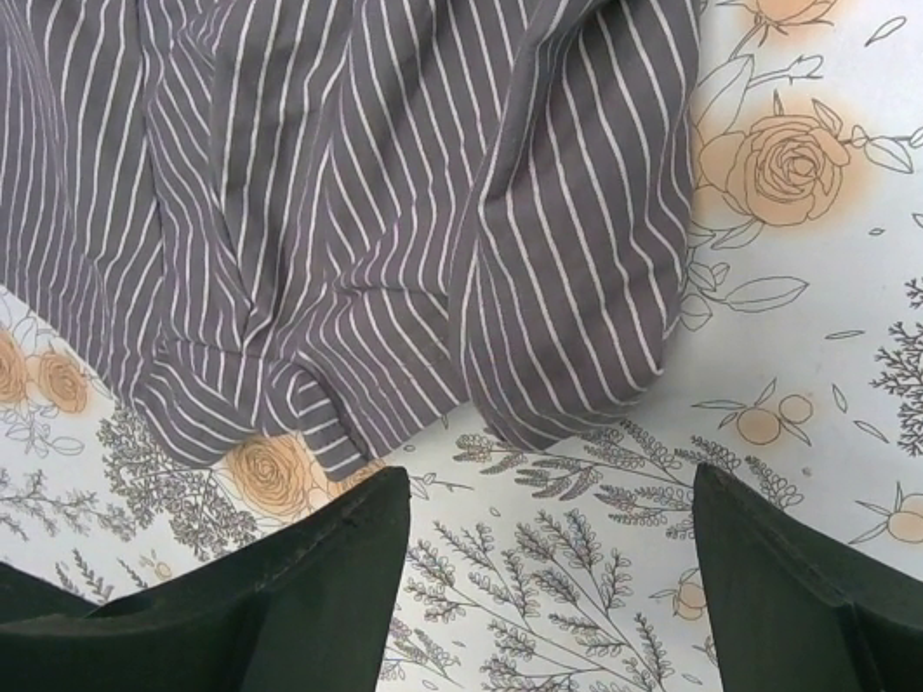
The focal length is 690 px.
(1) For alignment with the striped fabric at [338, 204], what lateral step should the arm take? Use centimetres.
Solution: left by 6.4 cm
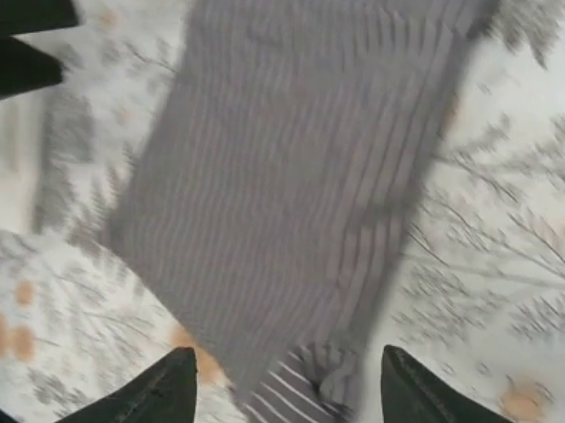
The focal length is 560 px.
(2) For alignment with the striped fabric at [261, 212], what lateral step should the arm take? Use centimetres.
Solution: left by 1.6 cm
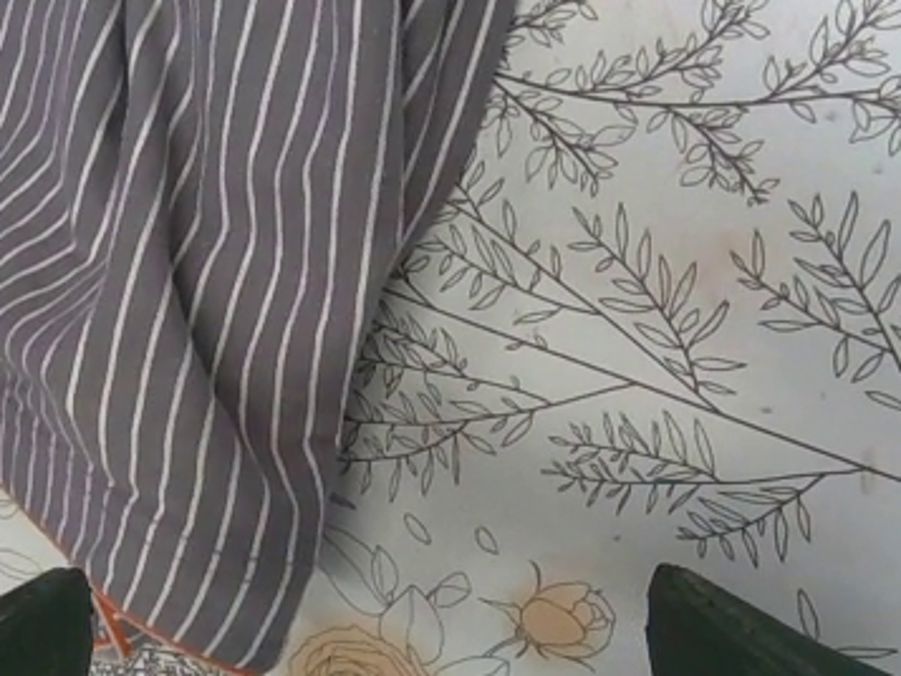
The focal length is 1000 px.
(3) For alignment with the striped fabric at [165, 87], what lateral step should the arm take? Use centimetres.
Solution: left by 3.8 cm
